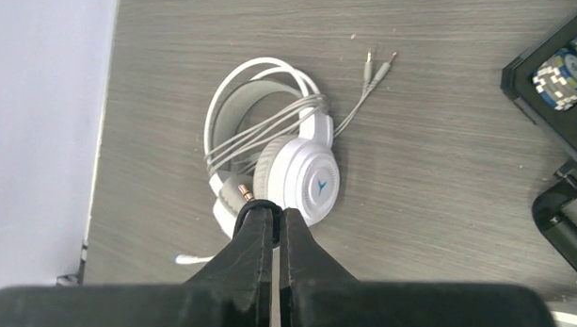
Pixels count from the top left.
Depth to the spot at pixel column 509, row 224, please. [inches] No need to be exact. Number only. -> 15
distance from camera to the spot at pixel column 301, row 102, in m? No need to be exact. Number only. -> 0.44
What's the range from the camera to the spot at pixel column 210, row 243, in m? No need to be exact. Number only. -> 0.59
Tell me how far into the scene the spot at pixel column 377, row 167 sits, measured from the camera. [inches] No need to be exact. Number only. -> 18
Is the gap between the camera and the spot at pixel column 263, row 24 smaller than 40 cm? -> no
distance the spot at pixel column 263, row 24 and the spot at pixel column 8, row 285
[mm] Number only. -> 664
